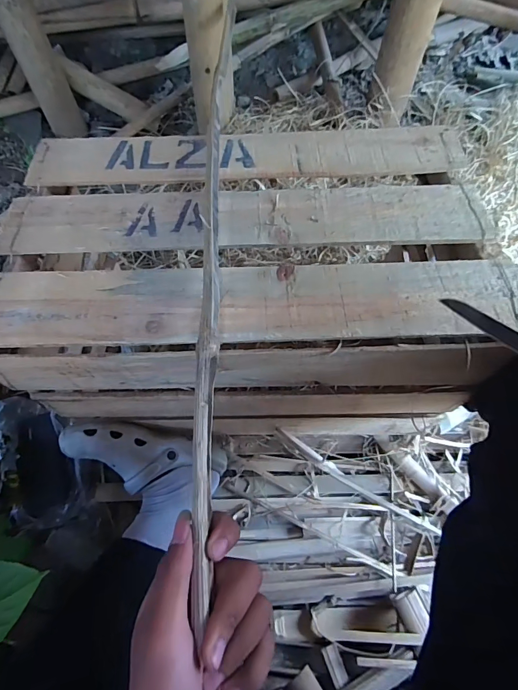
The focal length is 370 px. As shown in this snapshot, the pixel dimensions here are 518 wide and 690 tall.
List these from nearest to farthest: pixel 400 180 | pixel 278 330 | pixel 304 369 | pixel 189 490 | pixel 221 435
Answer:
pixel 278 330 < pixel 304 369 < pixel 189 490 < pixel 221 435 < pixel 400 180

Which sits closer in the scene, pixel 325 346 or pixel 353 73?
pixel 325 346

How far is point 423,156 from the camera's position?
0.50 m

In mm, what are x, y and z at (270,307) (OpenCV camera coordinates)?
(11, -41, 389)

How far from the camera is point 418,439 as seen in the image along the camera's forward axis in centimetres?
68.6

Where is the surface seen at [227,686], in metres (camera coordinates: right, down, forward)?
(-0.019, 0.197, 0.223)

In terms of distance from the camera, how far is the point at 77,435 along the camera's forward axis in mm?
558

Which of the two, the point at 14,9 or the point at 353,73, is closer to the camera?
the point at 14,9

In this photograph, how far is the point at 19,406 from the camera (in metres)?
0.68

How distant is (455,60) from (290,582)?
1611mm

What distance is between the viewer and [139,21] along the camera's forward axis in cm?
103.5

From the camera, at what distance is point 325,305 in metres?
0.39

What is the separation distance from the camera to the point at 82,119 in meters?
1.04

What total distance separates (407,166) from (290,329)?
0.969ft

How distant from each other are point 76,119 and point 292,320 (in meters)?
1.06

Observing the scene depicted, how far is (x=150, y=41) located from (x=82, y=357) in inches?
55.08

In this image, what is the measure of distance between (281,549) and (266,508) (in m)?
0.07

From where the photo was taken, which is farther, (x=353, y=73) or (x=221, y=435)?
(x=353, y=73)

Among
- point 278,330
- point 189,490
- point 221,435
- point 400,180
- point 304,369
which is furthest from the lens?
point 400,180

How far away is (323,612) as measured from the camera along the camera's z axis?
60.5cm

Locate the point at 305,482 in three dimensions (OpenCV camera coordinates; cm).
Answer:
(7.8, 23.9, 66.8)

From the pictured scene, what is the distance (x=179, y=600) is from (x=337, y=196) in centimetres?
43.7

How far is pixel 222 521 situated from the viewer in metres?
0.26
